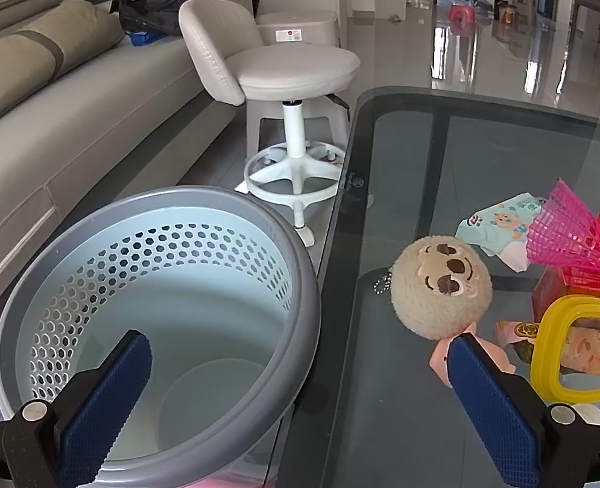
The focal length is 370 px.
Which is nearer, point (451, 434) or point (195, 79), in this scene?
point (451, 434)

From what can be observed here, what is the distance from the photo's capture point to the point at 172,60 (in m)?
0.762

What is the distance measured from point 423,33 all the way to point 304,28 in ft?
9.113

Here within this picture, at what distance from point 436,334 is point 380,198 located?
17.3 cm

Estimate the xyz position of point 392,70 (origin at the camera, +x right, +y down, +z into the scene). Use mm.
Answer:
(602, -1125, 2165)

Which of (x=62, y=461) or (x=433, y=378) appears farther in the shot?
(x=433, y=378)

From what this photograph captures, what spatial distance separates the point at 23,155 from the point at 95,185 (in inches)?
6.42

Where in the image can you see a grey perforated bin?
(167, 328)

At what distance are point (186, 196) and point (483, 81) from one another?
2.455 meters

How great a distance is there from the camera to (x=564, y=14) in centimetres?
357.1

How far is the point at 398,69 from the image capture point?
2180 millimetres

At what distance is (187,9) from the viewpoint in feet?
2.034

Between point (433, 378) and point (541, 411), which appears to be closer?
point (541, 411)

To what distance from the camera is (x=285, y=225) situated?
27.3cm

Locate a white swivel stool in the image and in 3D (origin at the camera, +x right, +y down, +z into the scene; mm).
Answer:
(294, 87), at (-11, -306, 678)

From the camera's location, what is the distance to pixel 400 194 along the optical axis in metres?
0.353

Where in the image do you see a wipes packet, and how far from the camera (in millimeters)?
(499, 222), 259 millimeters

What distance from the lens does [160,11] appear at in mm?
942

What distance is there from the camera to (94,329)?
0.336m

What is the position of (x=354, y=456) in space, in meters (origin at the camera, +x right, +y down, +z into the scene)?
(0.030, 0.120, 0.182)
